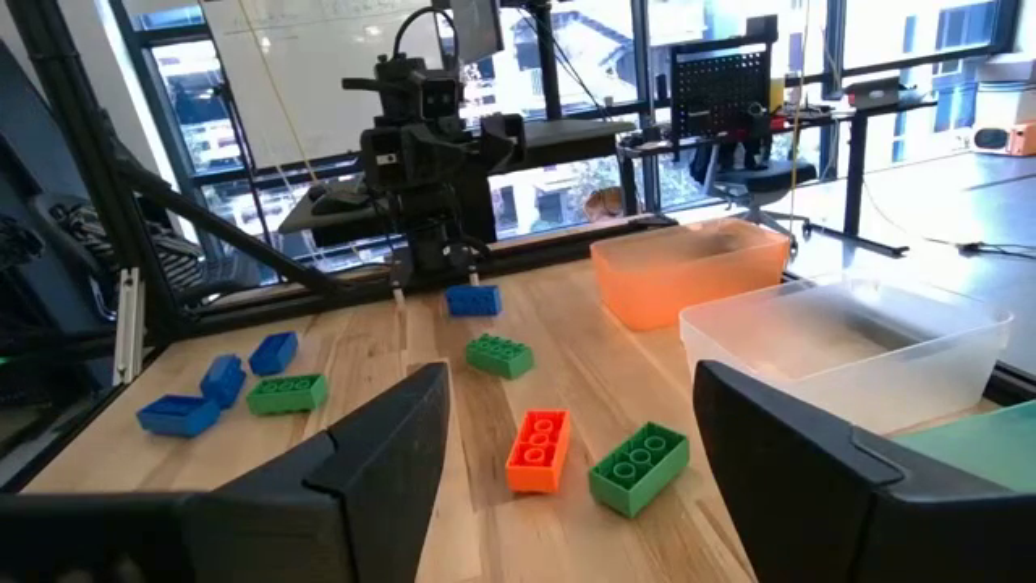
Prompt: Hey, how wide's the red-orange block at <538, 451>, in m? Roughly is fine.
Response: 0.04

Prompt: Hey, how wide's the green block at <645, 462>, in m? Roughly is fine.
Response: 0.04

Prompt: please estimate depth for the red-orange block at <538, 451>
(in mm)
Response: 352

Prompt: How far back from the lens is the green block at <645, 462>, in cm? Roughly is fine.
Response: 33

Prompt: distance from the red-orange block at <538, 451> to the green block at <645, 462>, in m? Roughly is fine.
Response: 0.07

